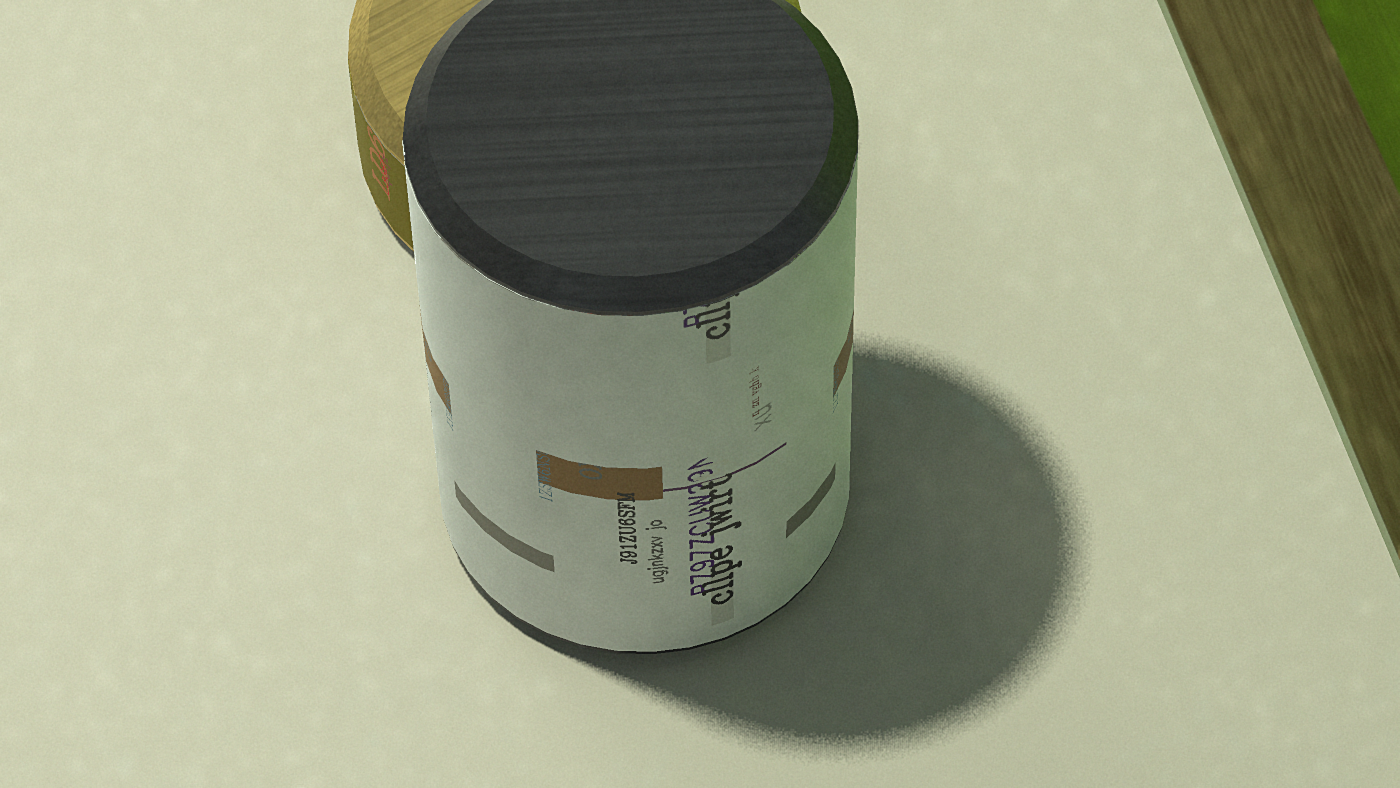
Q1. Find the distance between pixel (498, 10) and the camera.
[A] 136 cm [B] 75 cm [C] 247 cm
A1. B

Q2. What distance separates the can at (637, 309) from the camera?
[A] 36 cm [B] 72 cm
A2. B

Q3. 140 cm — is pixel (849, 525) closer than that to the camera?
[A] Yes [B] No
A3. A

